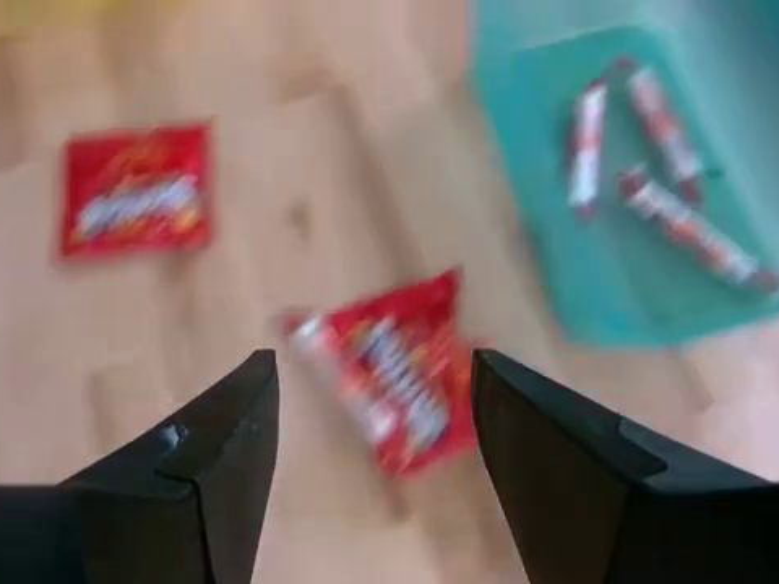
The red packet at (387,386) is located 13.2 centimeters from the end effector's fingertips.
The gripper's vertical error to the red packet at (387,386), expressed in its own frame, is 6.9 centimeters down.
